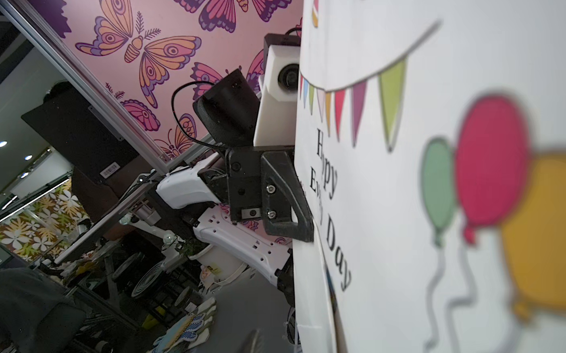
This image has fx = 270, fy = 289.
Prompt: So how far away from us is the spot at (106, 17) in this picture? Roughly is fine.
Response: 68 cm

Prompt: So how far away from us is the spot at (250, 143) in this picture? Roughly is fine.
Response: 29 cm

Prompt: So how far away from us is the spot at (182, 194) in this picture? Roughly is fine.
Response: 43 cm

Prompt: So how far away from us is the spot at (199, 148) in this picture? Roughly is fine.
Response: 76 cm

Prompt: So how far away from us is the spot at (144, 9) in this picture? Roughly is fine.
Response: 67 cm

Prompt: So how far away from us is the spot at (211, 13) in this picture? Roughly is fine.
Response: 66 cm

